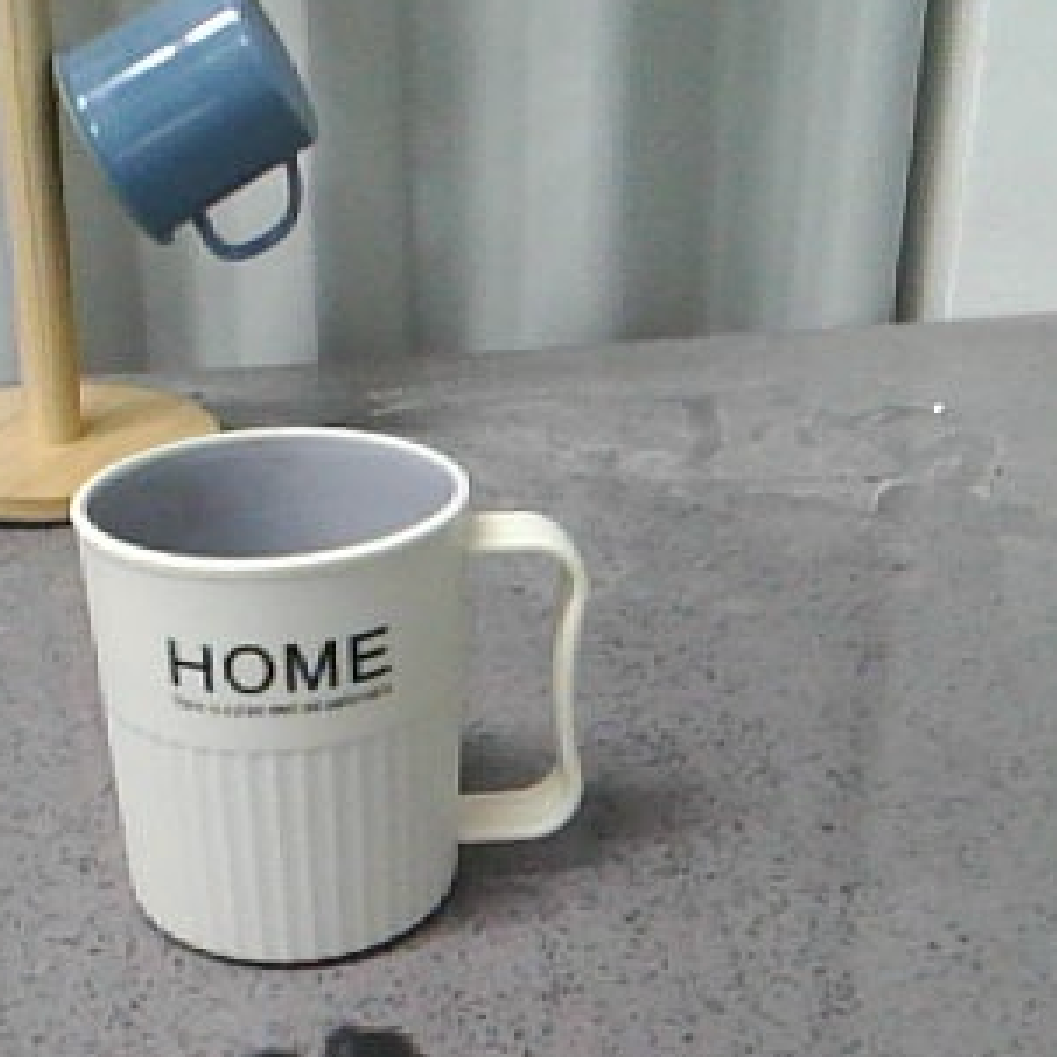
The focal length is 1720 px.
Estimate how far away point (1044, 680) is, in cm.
48.1
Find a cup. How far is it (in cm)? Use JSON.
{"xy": [274, 572], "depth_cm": 32.7}
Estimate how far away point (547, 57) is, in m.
0.76
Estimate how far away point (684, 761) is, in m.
0.45
